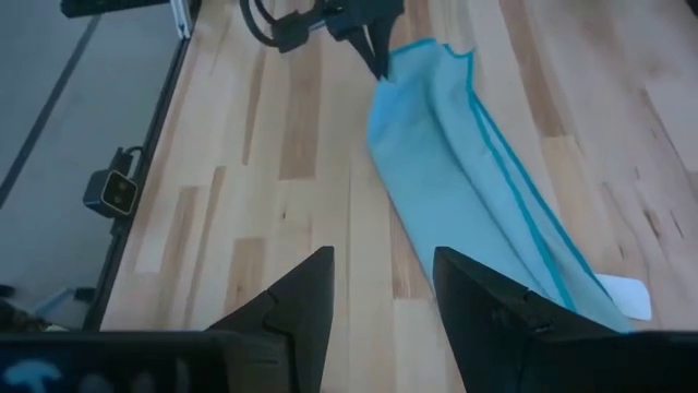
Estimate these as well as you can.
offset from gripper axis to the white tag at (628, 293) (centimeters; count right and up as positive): +24.2, -13.6
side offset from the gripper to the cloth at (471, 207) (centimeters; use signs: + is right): +11.9
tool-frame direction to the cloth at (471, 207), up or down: down
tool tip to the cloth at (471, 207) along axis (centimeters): 25.6
